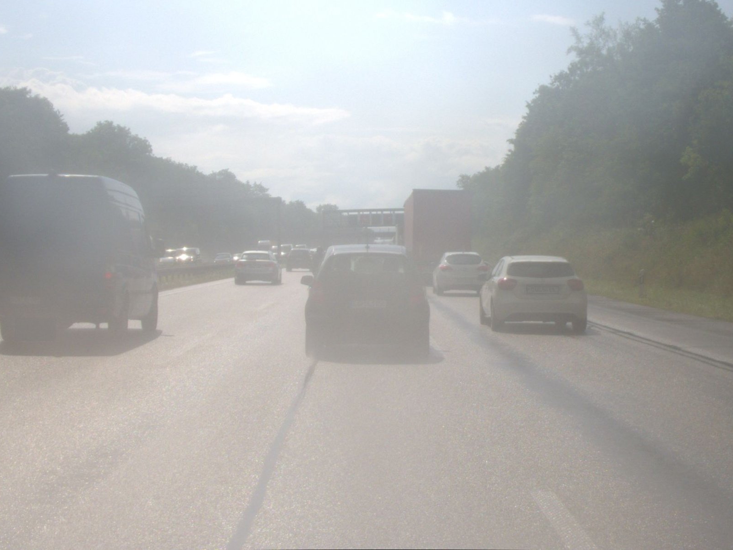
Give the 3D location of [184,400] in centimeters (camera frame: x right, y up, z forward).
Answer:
(-178, -123, 1543)

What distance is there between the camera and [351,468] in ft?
35.9

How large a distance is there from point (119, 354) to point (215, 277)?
1943 inches

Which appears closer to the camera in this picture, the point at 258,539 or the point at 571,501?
the point at 258,539

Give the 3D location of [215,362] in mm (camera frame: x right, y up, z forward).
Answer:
(-1947, -1117, 20198)

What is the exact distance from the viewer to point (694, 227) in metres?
70.6

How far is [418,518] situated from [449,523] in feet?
0.62

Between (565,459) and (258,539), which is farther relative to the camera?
(565,459)

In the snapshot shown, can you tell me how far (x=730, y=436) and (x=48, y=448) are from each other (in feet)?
17.7

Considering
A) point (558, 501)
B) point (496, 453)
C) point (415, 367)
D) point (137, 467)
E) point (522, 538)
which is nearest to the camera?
point (522, 538)

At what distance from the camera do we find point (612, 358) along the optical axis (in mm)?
21544

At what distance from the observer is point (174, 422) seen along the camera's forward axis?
1345 cm

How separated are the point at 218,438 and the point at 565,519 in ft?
13.8

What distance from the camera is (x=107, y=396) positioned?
51.2 feet

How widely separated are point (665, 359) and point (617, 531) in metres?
13.4

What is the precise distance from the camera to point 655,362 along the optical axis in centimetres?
2062

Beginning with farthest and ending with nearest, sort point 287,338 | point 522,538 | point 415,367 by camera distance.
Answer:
1. point 287,338
2. point 415,367
3. point 522,538

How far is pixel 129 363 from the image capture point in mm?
20157

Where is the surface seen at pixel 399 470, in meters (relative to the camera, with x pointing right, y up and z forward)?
(0.22, -1.32, 10.71)

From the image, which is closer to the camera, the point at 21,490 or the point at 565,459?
the point at 21,490

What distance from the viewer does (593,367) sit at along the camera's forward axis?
65.4 ft

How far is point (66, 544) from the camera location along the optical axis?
26.3 feet

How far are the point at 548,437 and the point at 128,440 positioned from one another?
333 cm
